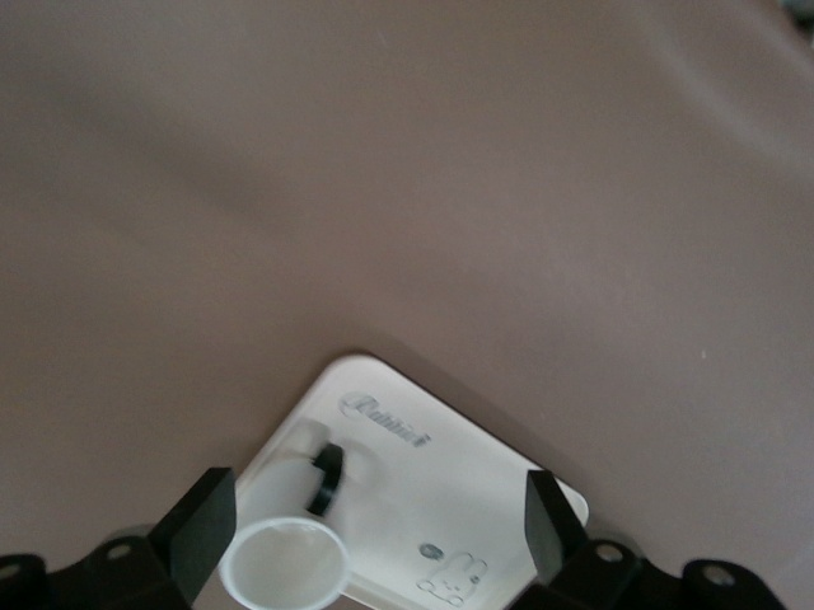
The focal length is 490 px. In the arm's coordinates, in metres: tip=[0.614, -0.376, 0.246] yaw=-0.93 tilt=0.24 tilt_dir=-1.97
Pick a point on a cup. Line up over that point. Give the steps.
Cup: pixel (286, 562)
Going straight down, the gripper lands at: (359, 298)
Error right in the picture ≈ -0.074 m
Error up in the picture ≈ -0.214 m
Picture right, in the arm's axes = (cos(yaw), sin(yaw)) = (cos(-0.93), sin(-0.93)) = (0.598, -0.802)
Picture up, in the arm's axes = (-sin(yaw), cos(yaw)) = (0.802, 0.598)
Move = error right × picture right + error up × picture up = -0.074 × (0.598, -0.802) + (-0.214) × (0.802, 0.598) = (-0.216, -0.069) m
Target = tip + move = (0.614, -0.376) + (-0.216, -0.069) = (0.398, -0.445) m
Length of the move = √((-0.216)² + (-0.069)²) = 0.227 m
Lined up already (within 0.02 m)? 0.227 ≥ 0.02, so no
